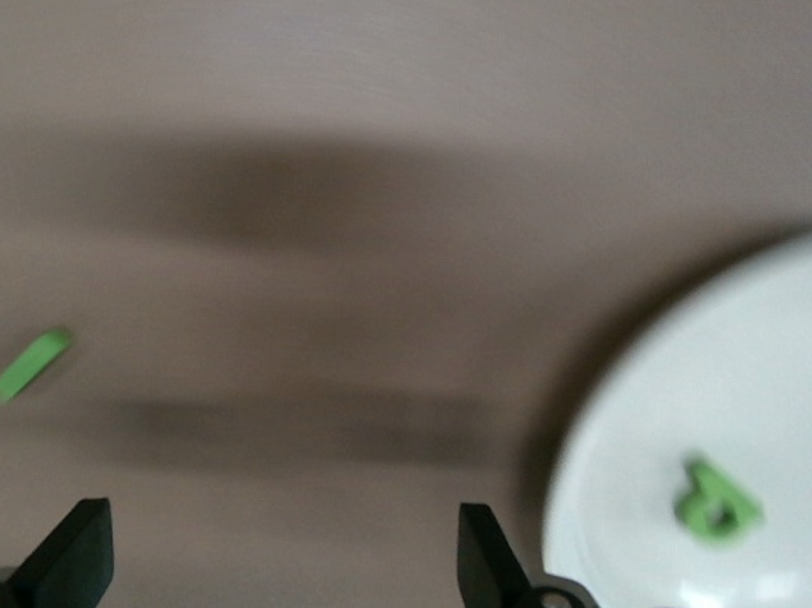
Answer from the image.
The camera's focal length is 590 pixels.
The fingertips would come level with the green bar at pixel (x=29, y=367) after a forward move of 1.7 in.
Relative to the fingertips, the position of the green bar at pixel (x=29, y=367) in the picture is higher.
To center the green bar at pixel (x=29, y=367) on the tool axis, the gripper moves 3.6 in to the left and 1.3 in up.
